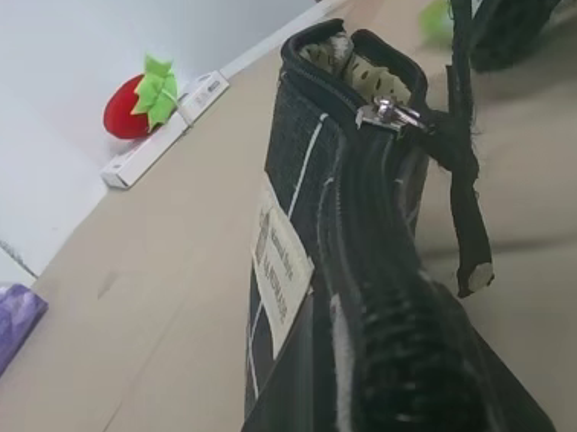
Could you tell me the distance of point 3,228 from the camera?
68.7 centimetres

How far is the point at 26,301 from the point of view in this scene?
0.539 m

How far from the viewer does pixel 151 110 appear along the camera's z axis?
716 millimetres

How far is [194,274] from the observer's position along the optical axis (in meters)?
0.373

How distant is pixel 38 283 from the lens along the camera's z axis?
0.674 m

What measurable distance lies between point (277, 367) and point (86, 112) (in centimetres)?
78.7

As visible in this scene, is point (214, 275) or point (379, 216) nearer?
point (379, 216)

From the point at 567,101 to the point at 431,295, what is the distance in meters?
0.204

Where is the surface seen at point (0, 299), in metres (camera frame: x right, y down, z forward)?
(-0.252, 0.074, 0.530)

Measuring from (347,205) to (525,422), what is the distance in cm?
3.4

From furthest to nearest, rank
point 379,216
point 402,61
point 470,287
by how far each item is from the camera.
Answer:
point 470,287 → point 402,61 → point 379,216

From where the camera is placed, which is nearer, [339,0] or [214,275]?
[214,275]

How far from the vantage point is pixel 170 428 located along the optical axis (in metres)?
0.257

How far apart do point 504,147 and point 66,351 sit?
334 millimetres

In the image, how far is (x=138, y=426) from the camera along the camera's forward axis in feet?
0.911

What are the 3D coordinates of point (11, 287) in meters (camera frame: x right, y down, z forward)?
(-0.249, 0.065, 0.545)

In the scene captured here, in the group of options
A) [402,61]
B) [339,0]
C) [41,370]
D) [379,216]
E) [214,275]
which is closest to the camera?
[379,216]

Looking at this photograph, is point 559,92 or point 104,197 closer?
point 559,92

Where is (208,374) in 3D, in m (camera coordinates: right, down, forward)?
(-0.037, 0.072, 0.270)

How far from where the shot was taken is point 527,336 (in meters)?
0.163

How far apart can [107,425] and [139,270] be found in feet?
0.551

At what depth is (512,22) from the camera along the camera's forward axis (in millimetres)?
276

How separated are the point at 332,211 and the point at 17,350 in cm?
51.3
